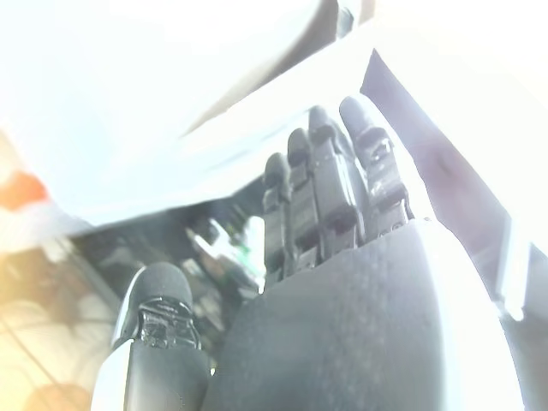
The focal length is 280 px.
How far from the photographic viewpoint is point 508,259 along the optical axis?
1.317ft

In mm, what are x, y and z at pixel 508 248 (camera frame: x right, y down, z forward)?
(311, 44, 405)

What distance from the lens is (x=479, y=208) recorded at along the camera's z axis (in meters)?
0.429

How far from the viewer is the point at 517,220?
402mm

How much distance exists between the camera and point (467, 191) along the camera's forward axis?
1.415ft

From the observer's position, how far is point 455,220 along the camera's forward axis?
45.6cm

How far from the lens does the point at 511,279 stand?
1.293ft

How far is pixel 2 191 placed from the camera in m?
0.306

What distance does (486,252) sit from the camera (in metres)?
0.432

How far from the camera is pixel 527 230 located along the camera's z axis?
0.403m
